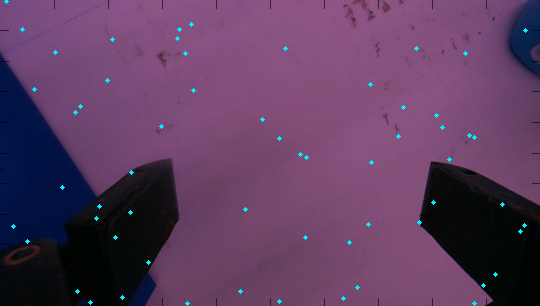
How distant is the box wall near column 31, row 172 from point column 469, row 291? 33.3 centimeters
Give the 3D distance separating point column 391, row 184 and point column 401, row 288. 8.7 centimeters
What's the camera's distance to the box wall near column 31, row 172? 15.7 centimeters
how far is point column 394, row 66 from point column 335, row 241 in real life 13.1 centimeters
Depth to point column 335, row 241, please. 20.3 centimeters
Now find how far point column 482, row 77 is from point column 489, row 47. 2.2 centimeters
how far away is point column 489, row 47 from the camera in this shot 20.5 centimeters
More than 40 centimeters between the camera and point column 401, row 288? No
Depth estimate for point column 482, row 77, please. 20.8 centimeters
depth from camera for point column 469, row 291 23.3 centimeters
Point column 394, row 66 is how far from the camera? 19.3 centimeters
